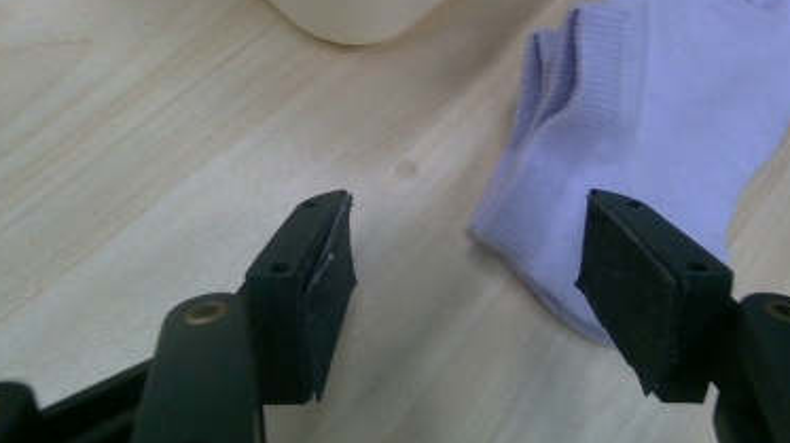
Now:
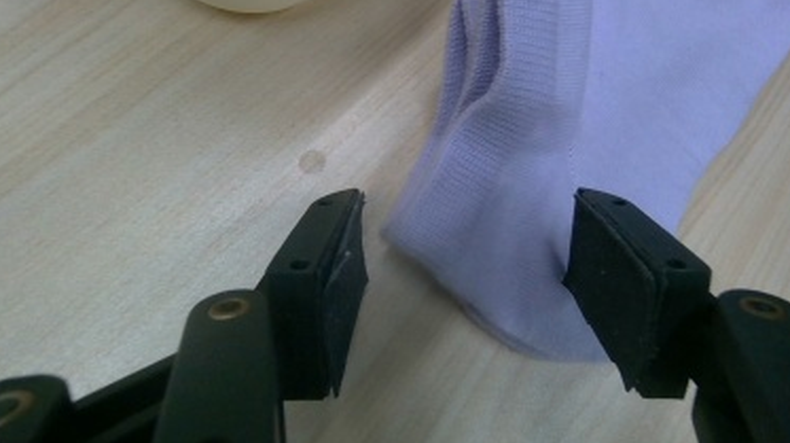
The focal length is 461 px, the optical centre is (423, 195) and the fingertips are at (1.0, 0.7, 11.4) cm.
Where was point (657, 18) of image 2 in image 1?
[699, 48]
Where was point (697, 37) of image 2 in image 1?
[736, 64]
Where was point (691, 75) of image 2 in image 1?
[732, 98]
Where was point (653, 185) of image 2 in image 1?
[701, 194]
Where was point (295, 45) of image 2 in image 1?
[389, 71]
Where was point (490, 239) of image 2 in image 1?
[562, 236]
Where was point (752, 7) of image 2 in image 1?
[784, 38]
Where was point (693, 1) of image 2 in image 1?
[730, 33]
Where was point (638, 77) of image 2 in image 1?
[685, 99]
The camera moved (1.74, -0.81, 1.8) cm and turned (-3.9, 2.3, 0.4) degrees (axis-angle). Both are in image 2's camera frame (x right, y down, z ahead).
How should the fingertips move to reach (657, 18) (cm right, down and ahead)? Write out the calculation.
Match in image 1: (699, 48)
Lens distortion: small
Without the rotation = (699, 48) rotated by (3.9, -2.3, -0.4) degrees = (680, 15)
Disparity in x = 680 - 657 = 23 px
Pixels from centre = 680 - 423 = 257 px
Depth = (focal length · move right - pixels from centre · move ahead) / disparity = (461 · 1.74 - 257 · 1.8) / 23 = (802.14 - 462.6) / 23 = 339.54 / 23 = 14.8 cm
Right of the camera = (x - centre x) · depth / focal length = (657 - 423) · 14.8 / 461 = 7.5 cm
Down from the camera = (y - centre y) · depth / focal length = (18 - 195) · 14.8 / 461 = -5.7 cm
From the fingertips = (right, down, depth) - fingertips = (7.5, -5.7, 14.8) - (1.0, 0.7, 11.4) = (6.5, -6.4, 3.4) cm
If I closed now, would that point be between the fingertips? no
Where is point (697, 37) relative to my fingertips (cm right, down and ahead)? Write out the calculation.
Match in image 1: (736, 64)
Lens distortion: small
Without the rotation = (736, 64) rotated by (3.9, -2.3, -0.4) degrees = (715, 31)
Disparity in x = 715 - 697 = 18 px
Pixels from centre = 715 - 423 = 292 px
Depth = (focal length · move right - pixels from centre · move ahead) / disparity = (461 · 1.74 - 292 · 1.8) / 18 = (802.14 - 525.6) / 18 = 276.54 / 18 = 15.4 cm
Right of the camera = (x - centre x) · depth / focal length = (697 - 423) · 15.4 / 461 = 9.2 cm
Down from the camera = (y - centre y) · depth / focal length = (37 - 195) · 15.4 / 461 = -5.3 cm
From the fingertips = (right, down, depth) - fingertips = (9.2, -5.3, 15.4) - (1.0, 0.7, 11.4) = (8.2, -6.0, 4.0) cm
If I closed now, would that point be between the fingertips? no
